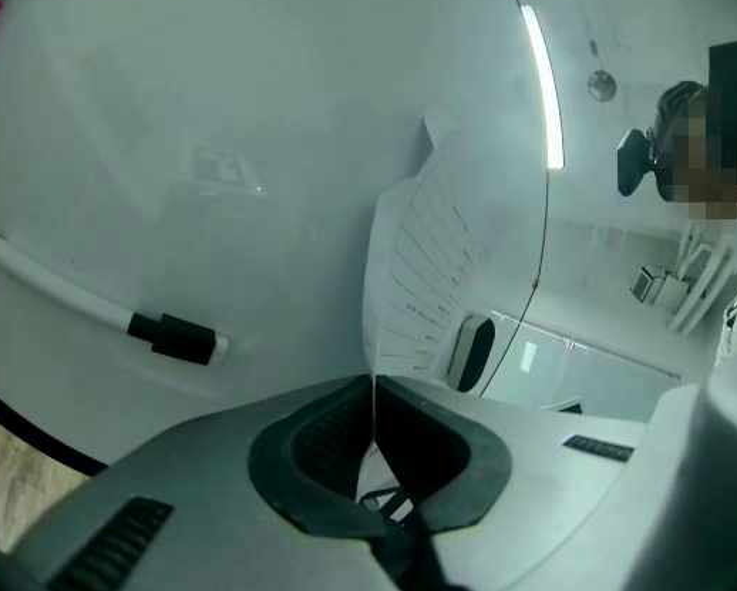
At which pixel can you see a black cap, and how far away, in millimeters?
(182, 339), 81 mm

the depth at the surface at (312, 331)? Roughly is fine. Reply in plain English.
Roughly 130 mm from the viewpoint.

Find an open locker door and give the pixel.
I can't spot any open locker door.

